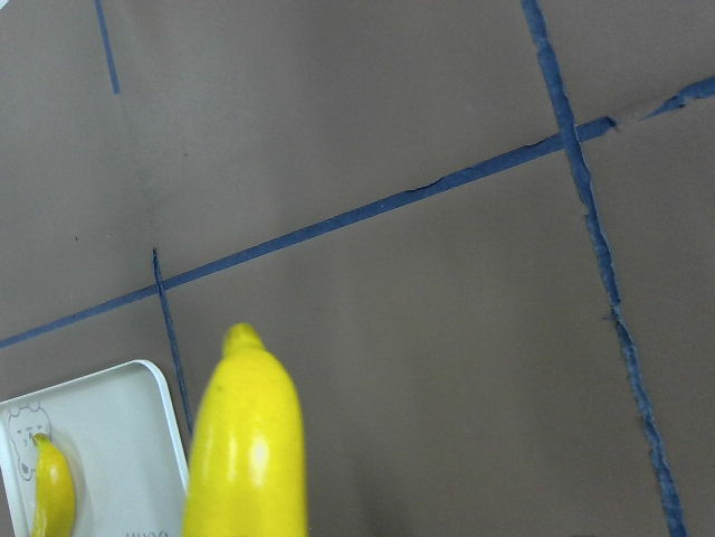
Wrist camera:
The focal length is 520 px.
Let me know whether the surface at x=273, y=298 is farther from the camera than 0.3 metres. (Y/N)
Y
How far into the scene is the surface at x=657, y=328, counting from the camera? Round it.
0.30 metres
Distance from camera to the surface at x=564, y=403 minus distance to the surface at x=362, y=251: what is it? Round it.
-0.07 metres
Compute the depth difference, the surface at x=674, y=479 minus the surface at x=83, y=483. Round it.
-0.32 metres
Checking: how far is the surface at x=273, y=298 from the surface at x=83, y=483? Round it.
0.39 metres
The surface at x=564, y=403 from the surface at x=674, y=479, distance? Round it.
0.07 metres
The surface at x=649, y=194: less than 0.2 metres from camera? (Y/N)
N
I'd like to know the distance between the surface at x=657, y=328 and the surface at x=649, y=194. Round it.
0.08 metres
